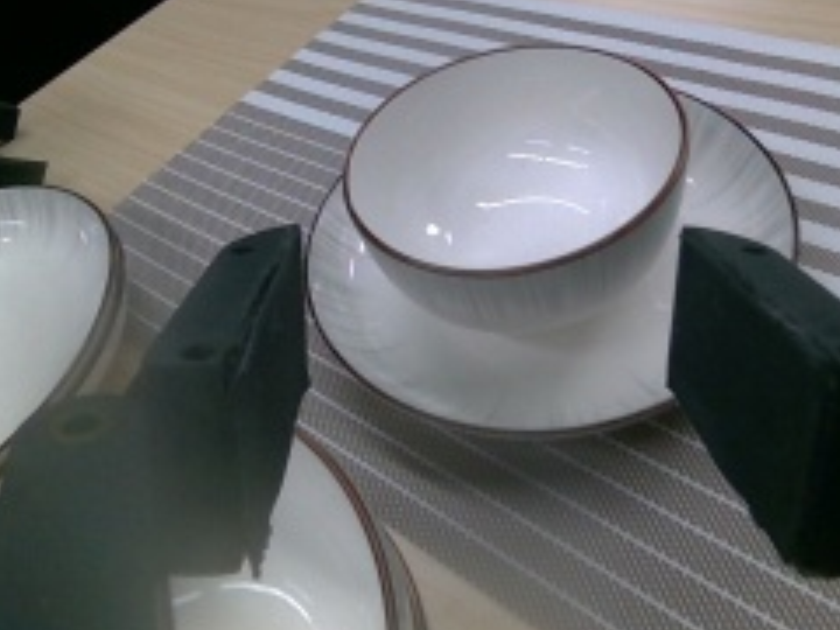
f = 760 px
Q1. Which has the larger distance to the camera, the small white dish seen at x=355, y=575 or the bowl seen at x=512, y=173?
A1. the bowl

Q2. Can you estimate how wide the bowl seen at x=512, y=173 actually is? Round it.
A2. 11 cm

